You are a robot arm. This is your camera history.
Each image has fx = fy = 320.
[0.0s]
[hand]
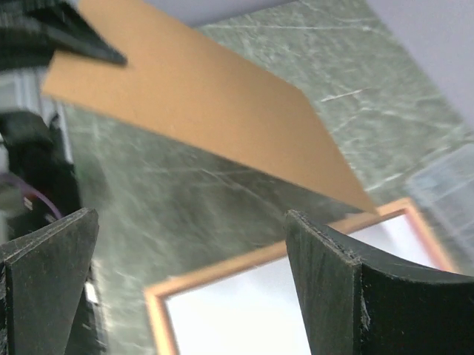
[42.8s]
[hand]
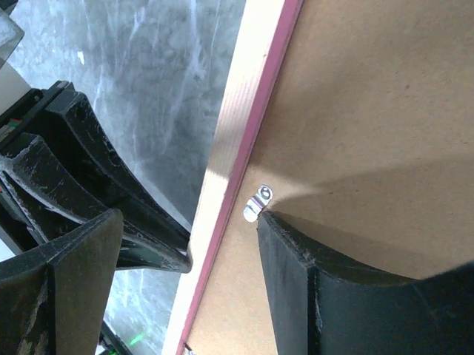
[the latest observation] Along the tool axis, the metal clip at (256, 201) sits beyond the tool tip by 8 millimetres.
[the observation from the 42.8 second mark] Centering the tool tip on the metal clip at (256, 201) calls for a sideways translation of 31 millimetres right.
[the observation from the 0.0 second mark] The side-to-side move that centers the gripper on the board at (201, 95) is 4 millimetres right.
